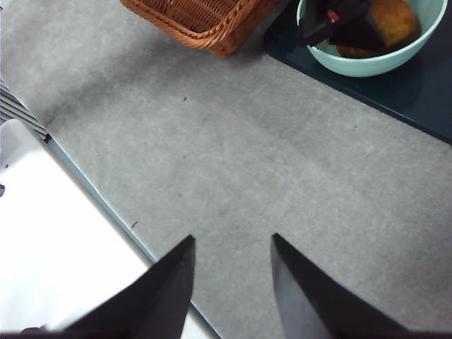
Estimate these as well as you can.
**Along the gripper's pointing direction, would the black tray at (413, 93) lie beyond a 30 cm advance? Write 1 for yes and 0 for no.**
0

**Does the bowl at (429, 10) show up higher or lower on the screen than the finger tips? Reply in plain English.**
The bowl at (429, 10) is higher in the shot.

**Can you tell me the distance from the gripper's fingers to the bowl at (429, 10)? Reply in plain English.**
The bowl is 27.8 cm away.

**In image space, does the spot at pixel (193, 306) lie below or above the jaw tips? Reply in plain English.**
In the frame, the spot at pixel (193, 306) is below the jaw tips.

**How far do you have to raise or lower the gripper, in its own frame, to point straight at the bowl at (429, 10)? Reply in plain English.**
Shift 10.0 cm up.

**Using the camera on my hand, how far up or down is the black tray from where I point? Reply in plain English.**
Go 3.0 cm up.

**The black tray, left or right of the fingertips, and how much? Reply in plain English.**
About 16.5 cm to the right, I think.

